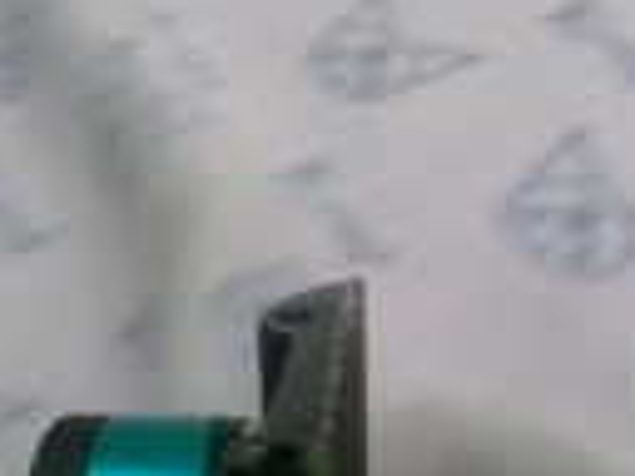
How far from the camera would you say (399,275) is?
0.165 meters

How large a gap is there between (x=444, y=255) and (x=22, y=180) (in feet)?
0.248

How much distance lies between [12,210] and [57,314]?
26mm

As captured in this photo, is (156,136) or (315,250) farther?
(156,136)

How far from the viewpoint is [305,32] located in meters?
0.207

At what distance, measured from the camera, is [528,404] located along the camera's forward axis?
0.480ft

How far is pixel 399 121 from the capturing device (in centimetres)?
18.7

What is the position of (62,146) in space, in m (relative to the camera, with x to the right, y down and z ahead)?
(-0.044, -0.016, 0.196)

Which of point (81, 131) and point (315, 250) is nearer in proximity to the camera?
point (315, 250)

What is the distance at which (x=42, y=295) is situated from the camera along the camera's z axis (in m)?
0.173

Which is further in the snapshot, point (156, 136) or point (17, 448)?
point (156, 136)

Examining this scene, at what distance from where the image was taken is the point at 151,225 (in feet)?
0.588

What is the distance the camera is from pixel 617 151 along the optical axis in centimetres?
17.4

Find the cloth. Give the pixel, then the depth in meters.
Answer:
[424, 57], 0.197 meters

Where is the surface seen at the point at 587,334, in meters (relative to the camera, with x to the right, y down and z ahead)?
(0.039, 0.014, 0.152)

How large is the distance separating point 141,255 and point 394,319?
44mm

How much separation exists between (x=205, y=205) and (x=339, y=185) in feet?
0.073

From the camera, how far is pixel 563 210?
16.8 centimetres
